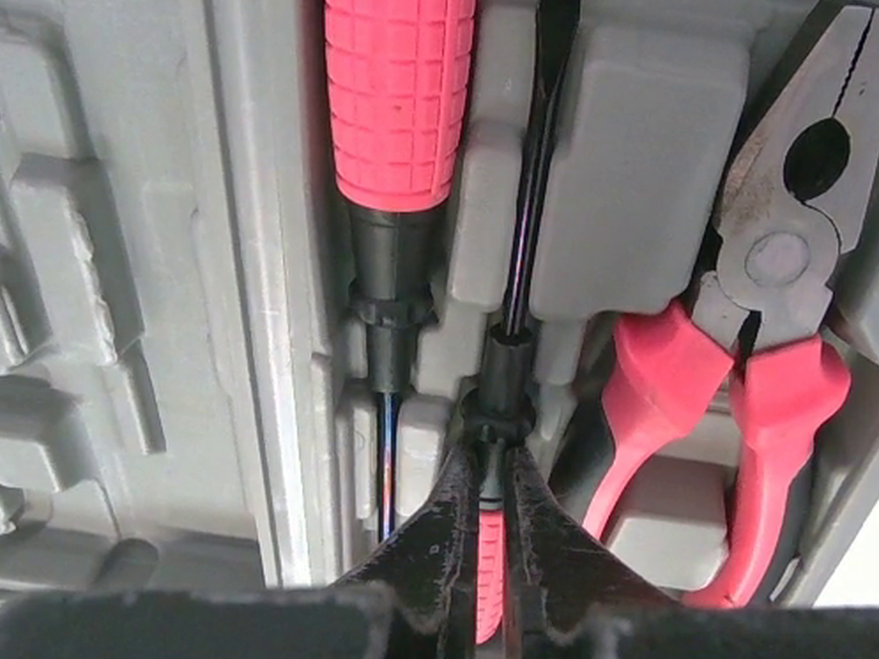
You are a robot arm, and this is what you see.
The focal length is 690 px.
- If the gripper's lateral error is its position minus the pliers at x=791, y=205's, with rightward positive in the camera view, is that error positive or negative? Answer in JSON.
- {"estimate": "negative"}
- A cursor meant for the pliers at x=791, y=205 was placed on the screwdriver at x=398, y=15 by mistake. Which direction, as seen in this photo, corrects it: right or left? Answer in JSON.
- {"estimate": "right"}
